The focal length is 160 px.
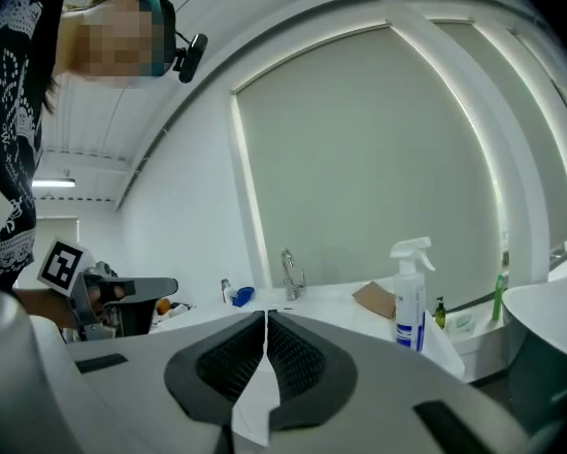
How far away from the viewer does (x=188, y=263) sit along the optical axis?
46.92 inches

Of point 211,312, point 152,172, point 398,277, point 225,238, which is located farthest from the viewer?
point 152,172

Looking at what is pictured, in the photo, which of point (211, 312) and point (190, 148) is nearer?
point (211, 312)

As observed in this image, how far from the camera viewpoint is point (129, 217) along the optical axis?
6.978 feet

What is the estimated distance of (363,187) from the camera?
31.94 inches

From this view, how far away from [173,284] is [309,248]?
2.685 feet

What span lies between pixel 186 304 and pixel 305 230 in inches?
51.13

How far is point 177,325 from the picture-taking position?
1.751 ft

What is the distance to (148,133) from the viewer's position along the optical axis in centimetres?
145.5

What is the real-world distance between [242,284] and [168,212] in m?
1.152

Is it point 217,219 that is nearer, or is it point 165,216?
point 217,219

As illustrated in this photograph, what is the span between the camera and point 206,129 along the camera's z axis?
1.112m

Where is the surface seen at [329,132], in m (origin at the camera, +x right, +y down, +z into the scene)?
(0.292, -0.585, 0.877)

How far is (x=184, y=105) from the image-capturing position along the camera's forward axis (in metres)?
1.298

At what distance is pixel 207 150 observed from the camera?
1090mm

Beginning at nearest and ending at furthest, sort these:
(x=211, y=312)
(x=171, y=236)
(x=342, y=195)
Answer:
(x=211, y=312) → (x=342, y=195) → (x=171, y=236)

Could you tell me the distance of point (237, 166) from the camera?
1.022m

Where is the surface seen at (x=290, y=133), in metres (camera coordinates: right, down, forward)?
(0.055, -0.642, 0.984)

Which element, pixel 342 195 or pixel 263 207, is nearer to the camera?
pixel 342 195

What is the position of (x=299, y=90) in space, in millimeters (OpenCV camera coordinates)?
(139, -1011, 947)

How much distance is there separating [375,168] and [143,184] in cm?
279.7

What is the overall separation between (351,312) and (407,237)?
0.518 m

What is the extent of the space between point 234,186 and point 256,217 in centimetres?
25.9
